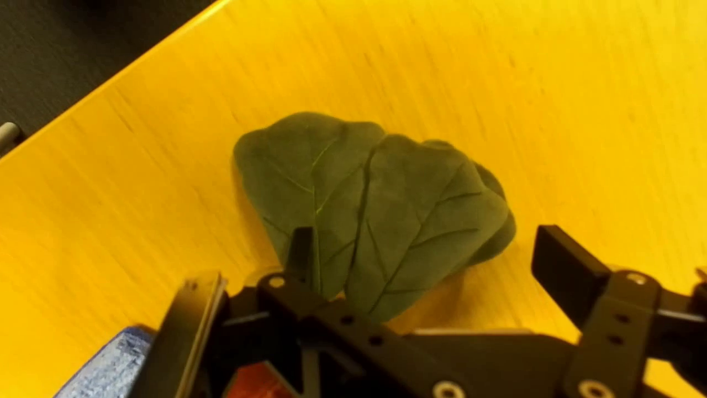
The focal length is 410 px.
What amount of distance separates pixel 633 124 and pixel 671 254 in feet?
0.257

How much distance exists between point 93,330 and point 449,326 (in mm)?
191

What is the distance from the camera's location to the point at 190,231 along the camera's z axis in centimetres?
19.5

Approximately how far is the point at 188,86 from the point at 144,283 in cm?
10.3

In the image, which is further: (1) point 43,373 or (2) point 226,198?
(1) point 43,373

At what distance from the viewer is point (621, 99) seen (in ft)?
0.588

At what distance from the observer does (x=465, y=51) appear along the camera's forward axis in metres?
0.169

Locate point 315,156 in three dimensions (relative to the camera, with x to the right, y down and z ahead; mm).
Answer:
(-15, -18, 168)

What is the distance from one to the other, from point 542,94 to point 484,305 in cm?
11.2

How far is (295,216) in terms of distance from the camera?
0.167 meters

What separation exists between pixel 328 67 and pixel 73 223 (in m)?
0.140

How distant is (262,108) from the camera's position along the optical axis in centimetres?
17.5

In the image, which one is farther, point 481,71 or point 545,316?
point 545,316

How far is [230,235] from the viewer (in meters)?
0.197

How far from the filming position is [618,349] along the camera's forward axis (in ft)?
0.258

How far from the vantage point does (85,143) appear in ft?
0.582

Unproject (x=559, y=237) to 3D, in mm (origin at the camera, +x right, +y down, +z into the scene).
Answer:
(72, 13, 140)

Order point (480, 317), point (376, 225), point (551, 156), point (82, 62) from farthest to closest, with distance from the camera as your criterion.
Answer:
point (82, 62) > point (480, 317) > point (551, 156) > point (376, 225)

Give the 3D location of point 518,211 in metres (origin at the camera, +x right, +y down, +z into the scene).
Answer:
(0.081, 0.006, 0.198)

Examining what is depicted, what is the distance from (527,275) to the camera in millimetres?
213

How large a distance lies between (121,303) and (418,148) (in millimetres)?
169

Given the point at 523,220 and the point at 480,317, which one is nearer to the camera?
the point at 523,220

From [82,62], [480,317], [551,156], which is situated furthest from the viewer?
[82,62]
